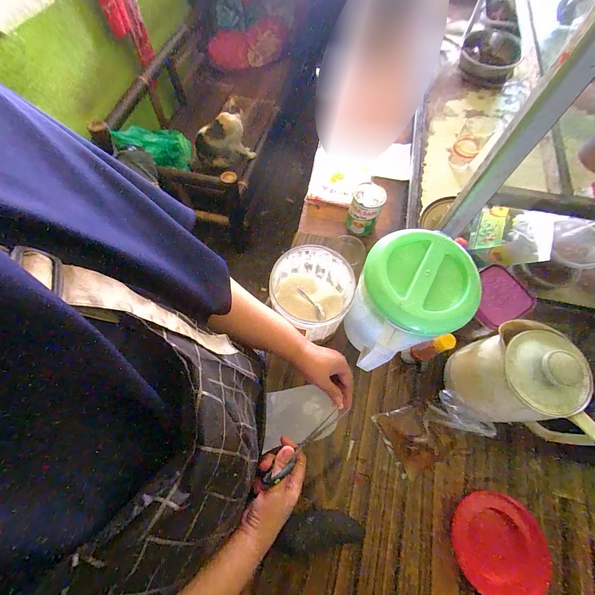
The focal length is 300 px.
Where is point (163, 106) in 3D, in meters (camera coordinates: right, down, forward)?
(-0.625, -0.888, 1.376)

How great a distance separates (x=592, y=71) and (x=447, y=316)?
0.257m

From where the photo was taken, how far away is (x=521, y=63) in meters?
0.825

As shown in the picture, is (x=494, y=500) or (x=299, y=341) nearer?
(x=299, y=341)

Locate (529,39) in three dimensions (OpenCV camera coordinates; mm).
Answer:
(639, -711, 815)

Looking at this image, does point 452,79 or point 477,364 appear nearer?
point 477,364

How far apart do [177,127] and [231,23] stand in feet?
2.927

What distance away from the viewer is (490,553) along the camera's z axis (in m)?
0.470

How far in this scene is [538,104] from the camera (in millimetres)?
294

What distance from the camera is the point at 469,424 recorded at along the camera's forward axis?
50.0cm

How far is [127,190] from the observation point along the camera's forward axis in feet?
0.747

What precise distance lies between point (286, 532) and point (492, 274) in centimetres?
55.6

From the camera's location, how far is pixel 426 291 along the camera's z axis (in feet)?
1.232

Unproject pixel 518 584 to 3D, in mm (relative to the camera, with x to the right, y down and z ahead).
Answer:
(331, 432, 444)

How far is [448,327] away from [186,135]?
1.500 meters

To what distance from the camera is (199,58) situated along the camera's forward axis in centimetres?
167.8

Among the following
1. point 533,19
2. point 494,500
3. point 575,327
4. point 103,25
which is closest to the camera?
point 494,500

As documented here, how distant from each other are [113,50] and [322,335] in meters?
1.499

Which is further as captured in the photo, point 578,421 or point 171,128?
point 171,128

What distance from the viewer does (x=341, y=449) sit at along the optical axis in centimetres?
53.7

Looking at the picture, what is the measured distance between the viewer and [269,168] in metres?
1.442

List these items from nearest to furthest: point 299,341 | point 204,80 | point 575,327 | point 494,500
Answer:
point 299,341
point 494,500
point 575,327
point 204,80

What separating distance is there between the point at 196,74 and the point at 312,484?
6.985 ft
